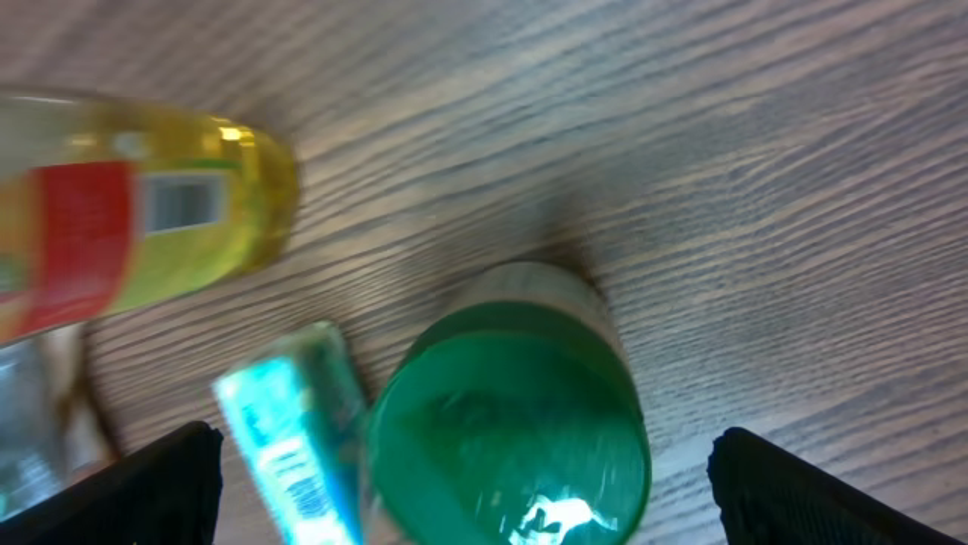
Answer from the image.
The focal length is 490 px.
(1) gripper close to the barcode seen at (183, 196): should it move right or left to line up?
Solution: left
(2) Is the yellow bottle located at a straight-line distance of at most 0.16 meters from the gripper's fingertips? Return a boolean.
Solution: true
